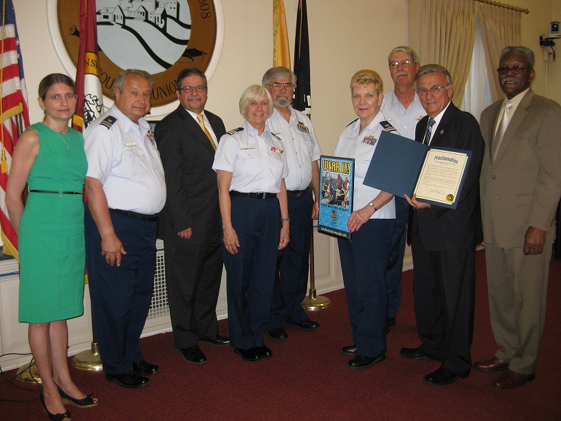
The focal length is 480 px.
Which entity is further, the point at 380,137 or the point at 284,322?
the point at 284,322

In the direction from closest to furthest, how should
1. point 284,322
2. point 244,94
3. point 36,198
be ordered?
point 36,198 < point 244,94 < point 284,322

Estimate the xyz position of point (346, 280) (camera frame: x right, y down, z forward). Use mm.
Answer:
(404, 430, 2959)

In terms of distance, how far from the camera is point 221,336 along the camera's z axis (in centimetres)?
333

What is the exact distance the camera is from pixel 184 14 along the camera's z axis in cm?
362

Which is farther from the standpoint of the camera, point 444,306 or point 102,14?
point 102,14

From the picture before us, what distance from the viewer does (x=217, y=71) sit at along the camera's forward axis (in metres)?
3.84

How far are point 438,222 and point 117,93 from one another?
187 centimetres

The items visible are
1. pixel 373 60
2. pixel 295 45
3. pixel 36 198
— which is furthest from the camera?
pixel 373 60

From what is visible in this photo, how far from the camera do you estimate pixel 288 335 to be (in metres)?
3.46

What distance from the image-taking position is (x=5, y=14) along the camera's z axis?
269cm

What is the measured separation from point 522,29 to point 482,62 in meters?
0.93

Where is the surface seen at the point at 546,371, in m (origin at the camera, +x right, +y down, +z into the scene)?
(1.54, 0.93, 2.77)

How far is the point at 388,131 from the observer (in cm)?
267

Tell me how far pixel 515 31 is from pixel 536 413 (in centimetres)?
574

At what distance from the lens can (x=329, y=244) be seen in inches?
183

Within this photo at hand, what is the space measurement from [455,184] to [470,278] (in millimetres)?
534

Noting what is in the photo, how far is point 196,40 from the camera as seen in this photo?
145 inches

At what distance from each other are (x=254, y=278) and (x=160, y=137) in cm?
106

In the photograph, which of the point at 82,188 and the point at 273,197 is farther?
the point at 273,197

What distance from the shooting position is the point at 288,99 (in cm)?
334

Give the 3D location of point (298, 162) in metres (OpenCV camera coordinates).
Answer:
(0.13, -0.33, 3.31)

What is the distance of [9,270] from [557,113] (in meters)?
3.24
